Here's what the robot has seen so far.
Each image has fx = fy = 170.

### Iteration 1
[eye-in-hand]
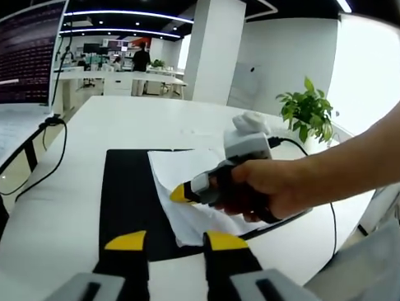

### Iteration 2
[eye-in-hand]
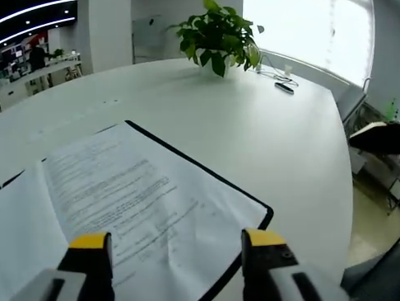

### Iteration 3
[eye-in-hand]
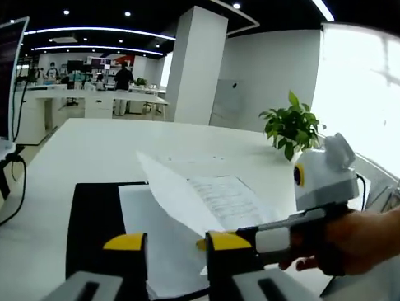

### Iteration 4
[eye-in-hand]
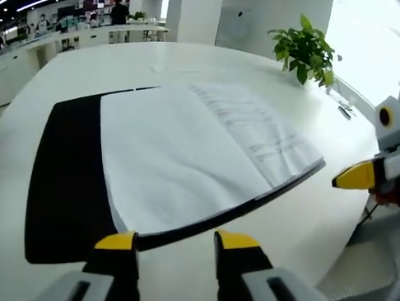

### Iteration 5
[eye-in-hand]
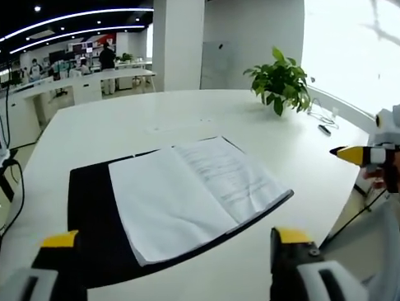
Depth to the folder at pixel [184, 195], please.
0.34 m

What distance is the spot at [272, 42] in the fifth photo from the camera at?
2.24 m

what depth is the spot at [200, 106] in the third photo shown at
3.10 m

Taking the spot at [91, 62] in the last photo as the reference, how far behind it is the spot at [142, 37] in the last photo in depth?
2.22 m

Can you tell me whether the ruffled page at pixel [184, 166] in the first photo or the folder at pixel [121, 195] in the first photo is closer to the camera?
the folder

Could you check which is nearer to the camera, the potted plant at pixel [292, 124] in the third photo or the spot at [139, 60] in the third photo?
the potted plant at pixel [292, 124] in the third photo

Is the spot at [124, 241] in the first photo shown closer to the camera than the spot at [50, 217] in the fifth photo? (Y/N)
Y

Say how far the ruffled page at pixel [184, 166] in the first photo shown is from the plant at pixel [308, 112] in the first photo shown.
0.80 m

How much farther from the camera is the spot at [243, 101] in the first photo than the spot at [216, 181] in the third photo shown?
3.07 m

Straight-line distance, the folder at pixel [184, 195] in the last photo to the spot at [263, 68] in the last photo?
0.87 m

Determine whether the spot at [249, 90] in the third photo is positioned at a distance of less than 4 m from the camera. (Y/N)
Y

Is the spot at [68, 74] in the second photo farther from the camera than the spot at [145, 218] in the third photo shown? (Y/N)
Y

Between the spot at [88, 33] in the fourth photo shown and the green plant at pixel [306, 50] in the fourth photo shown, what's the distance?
2.31 m

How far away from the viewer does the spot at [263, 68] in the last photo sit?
0.87 m

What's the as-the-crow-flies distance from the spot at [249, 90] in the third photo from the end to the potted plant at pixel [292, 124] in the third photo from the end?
2.57 m

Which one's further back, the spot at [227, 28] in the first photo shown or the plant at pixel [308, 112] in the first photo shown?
the spot at [227, 28] in the first photo shown

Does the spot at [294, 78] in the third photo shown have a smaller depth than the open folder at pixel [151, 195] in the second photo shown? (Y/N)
N

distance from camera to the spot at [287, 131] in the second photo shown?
0.37 m

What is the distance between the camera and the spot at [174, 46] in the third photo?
2.92 m

